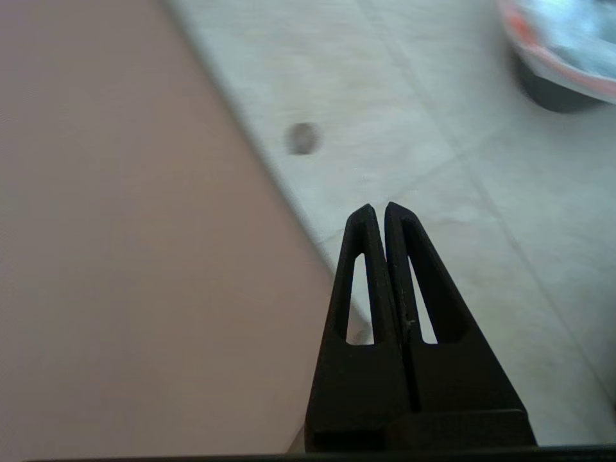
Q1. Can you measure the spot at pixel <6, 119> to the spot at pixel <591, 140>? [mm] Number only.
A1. 762

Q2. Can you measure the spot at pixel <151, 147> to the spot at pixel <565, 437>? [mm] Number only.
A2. 792

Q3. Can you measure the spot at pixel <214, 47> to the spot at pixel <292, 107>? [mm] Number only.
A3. 200

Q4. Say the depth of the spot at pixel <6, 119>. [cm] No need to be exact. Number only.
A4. 38

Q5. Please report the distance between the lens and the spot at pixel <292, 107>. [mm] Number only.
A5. 792

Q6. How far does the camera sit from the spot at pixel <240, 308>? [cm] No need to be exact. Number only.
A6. 48

